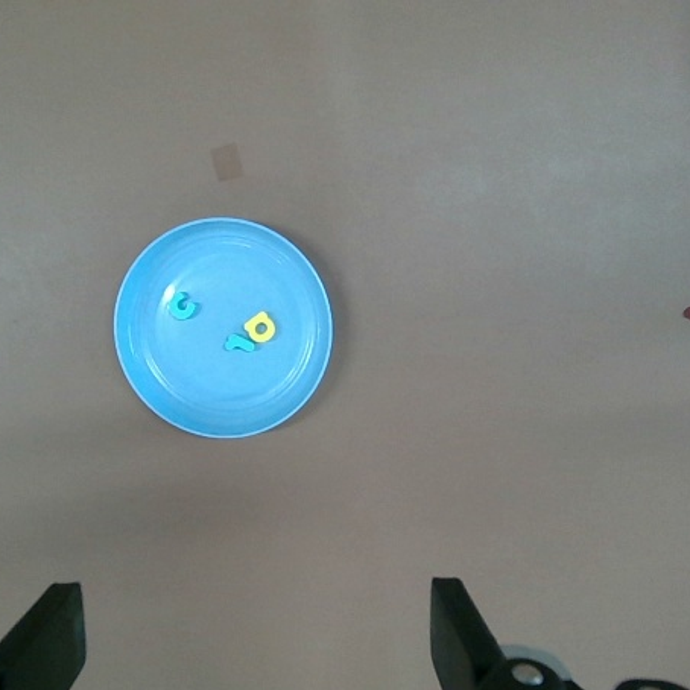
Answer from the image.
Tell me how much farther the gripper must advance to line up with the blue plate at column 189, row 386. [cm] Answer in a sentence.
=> In the gripper's forward direction, the gap from the tips to the blue plate at column 189, row 386 measures 39.3 centimetres.
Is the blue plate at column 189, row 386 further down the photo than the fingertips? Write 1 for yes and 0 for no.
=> 0.
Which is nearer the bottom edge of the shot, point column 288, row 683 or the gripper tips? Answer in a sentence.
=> Point column 288, row 683 is nearer the bottom of the shot than the gripper tips.
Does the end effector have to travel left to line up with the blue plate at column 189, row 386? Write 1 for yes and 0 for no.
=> 1
